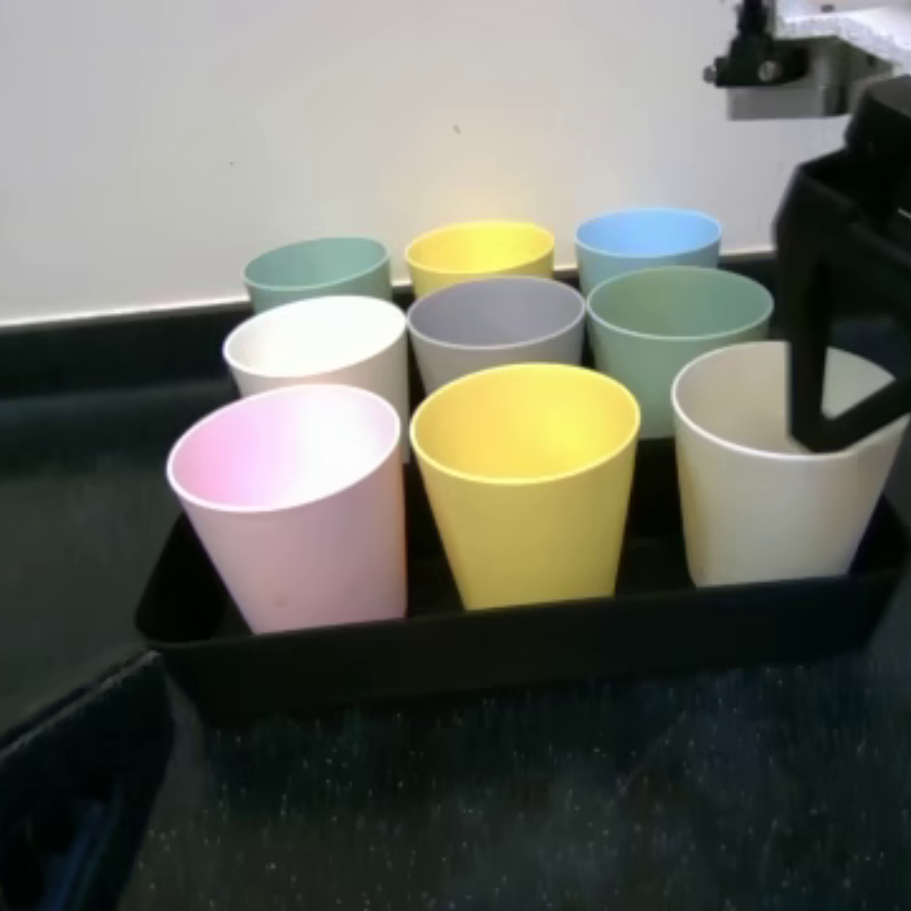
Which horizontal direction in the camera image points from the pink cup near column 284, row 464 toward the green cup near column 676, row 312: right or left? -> Right
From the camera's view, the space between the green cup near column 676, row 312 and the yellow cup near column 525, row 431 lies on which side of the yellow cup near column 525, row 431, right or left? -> Right
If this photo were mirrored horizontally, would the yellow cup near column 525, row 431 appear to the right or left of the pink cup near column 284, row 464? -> Left
